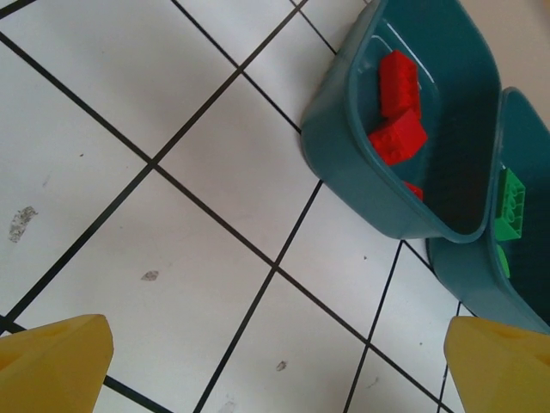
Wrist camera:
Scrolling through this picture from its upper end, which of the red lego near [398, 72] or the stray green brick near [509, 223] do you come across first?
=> the red lego
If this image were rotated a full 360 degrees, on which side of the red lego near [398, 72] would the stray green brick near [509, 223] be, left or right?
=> right
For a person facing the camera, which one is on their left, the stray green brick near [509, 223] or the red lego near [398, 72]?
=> the stray green brick
